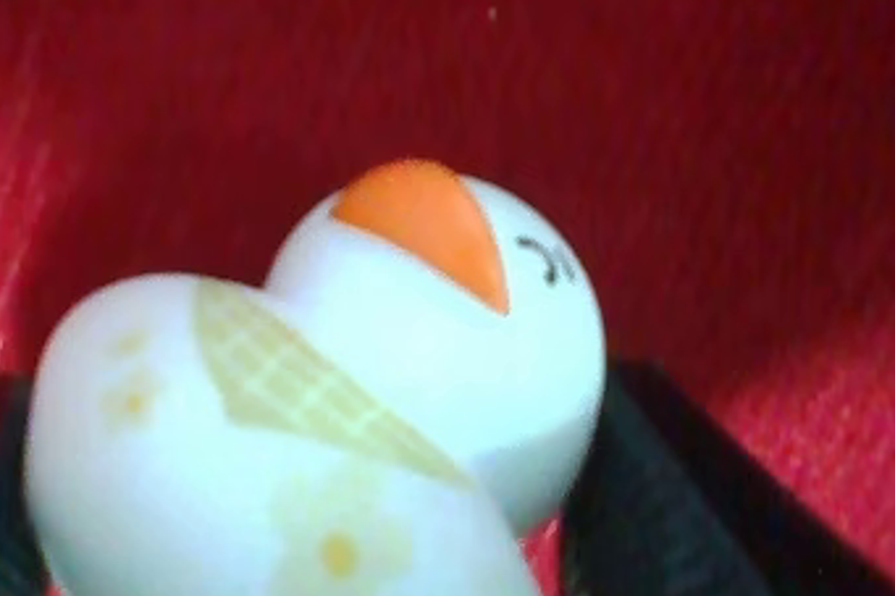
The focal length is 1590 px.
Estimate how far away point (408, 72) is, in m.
0.12
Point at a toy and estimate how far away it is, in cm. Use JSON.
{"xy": [287, 481], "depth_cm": 9.1}
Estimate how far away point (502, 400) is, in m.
0.10
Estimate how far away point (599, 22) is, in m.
0.12
